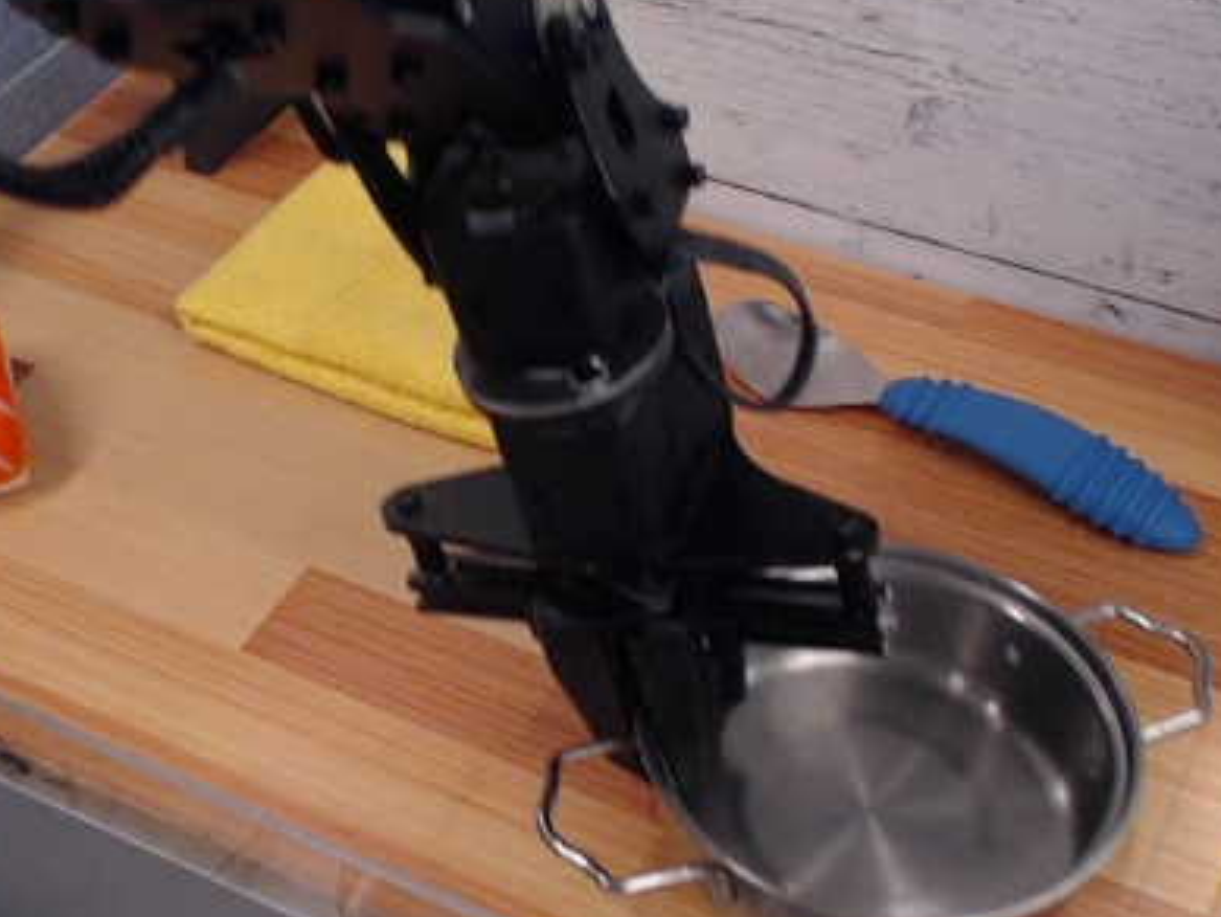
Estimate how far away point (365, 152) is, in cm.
31.4
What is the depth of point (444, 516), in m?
0.386
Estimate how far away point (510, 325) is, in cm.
33.0
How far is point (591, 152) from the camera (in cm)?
30.2
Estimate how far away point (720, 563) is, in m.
0.358
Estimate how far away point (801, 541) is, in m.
0.355
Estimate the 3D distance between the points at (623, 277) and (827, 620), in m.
0.080
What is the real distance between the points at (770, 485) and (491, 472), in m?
0.060
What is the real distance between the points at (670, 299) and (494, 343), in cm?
3.9
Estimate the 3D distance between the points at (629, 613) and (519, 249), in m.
0.095
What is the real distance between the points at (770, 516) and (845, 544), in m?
0.017
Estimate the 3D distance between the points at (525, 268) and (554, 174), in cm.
1.6
